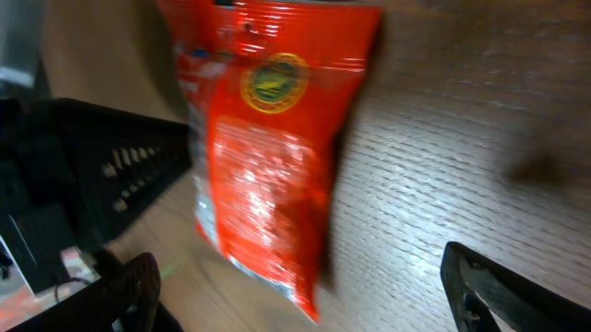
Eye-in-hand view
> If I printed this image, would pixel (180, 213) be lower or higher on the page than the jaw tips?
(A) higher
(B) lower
A
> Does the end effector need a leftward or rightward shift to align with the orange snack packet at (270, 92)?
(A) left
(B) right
A
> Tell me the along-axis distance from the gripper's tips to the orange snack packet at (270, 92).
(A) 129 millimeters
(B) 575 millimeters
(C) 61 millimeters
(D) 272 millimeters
C
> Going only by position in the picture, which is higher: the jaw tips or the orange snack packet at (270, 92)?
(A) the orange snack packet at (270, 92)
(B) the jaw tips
A
